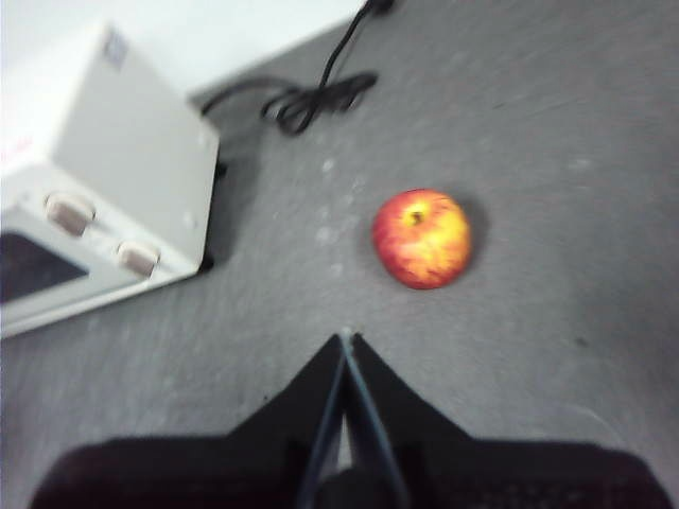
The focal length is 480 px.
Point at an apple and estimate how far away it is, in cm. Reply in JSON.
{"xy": [421, 237], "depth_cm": 35.2}
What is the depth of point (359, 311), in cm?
41.4
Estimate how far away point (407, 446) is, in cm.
6.7
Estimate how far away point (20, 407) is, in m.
0.535
